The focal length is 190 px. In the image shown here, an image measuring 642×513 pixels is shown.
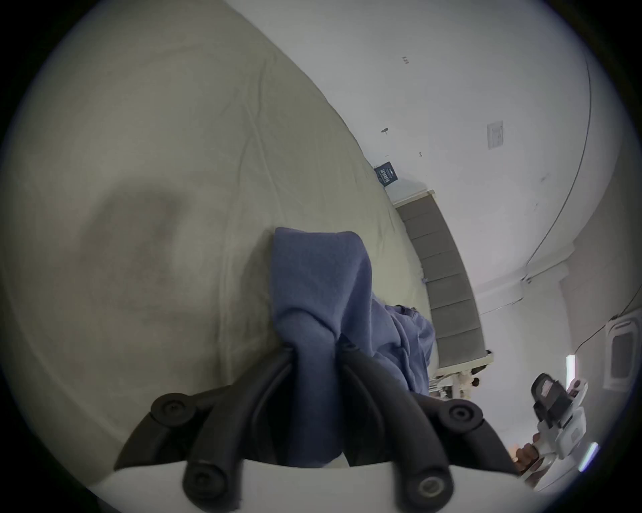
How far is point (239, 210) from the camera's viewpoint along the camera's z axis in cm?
11.7

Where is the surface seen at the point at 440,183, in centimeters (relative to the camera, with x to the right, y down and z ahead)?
(92.5, -57.3, 121.5)

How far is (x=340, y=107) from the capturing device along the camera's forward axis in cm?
77.5

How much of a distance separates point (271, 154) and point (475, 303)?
111.9 cm

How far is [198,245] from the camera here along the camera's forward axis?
8.6 centimetres

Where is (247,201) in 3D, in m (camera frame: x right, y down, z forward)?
(-0.053, -0.040, 0.124)

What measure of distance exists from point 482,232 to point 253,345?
2609 millimetres

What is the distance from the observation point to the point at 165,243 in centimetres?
7.0

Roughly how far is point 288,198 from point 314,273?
9.4 centimetres

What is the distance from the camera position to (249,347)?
0.092 meters

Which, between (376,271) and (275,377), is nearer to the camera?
(275,377)

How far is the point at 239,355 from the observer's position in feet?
0.280

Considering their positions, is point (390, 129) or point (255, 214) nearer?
point (255, 214)

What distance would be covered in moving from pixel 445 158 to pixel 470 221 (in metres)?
0.989

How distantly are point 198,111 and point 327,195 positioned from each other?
189mm

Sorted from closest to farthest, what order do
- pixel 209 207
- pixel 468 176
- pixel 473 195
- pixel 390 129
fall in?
pixel 209 207 → pixel 390 129 → pixel 468 176 → pixel 473 195

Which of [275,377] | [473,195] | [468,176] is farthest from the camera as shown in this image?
[473,195]

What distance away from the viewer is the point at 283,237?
0.415 feet

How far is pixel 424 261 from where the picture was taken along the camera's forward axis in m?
1.047

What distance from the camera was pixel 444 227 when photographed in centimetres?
105.5

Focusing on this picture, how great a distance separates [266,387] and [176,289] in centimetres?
5.8

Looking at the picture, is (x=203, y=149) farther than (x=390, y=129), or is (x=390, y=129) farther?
(x=390, y=129)

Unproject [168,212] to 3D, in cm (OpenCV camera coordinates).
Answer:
(-7.7, -2.2, 7.4)
